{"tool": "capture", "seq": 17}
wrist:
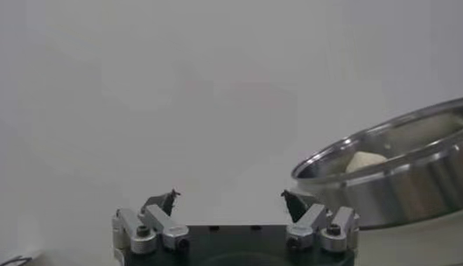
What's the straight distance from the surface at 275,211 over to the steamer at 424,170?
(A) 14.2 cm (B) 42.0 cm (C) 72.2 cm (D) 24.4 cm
(B)
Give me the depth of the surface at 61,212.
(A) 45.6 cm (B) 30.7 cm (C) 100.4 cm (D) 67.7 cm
(D)
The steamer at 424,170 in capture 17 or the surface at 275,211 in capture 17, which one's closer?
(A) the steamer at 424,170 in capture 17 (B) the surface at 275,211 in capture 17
(A)
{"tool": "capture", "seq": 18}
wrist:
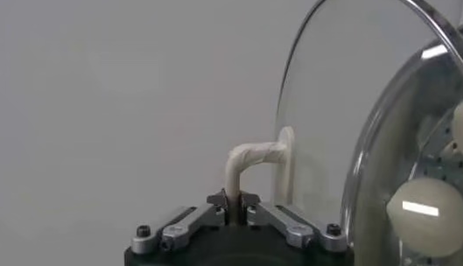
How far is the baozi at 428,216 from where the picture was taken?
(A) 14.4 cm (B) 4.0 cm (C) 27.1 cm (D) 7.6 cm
(C)
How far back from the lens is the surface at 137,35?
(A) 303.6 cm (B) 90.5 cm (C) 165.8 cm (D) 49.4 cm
(D)
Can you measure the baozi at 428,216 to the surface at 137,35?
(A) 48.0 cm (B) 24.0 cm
(A)
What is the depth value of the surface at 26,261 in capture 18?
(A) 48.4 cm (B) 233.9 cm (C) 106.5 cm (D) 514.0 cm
(A)
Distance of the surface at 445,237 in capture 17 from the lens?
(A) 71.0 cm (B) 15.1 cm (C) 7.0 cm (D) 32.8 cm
(D)
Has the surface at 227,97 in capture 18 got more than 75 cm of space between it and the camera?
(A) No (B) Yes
(A)
